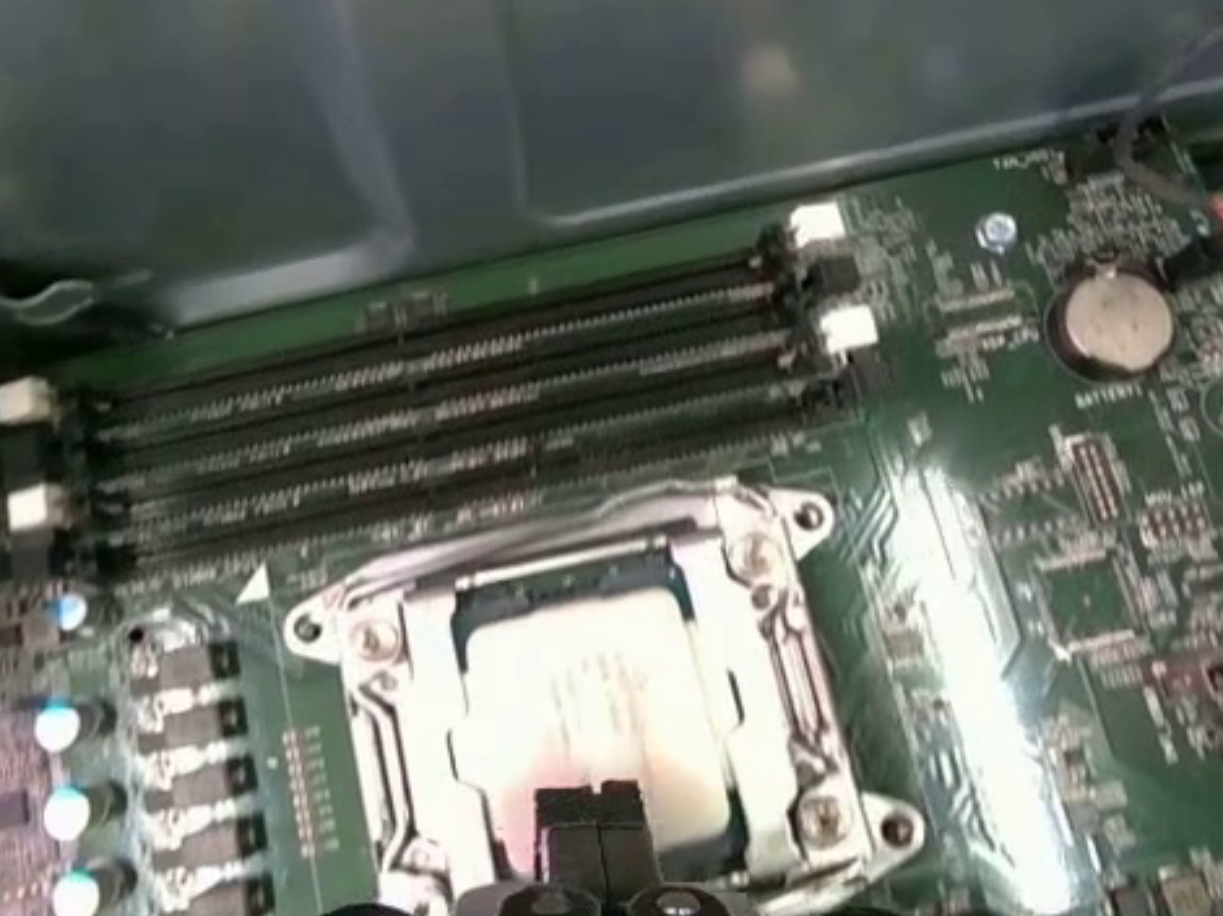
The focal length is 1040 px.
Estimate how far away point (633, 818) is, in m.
0.145
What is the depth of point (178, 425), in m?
0.197
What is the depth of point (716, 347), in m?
0.197
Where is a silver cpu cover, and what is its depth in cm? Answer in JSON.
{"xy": [623, 641], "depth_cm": 18.0}
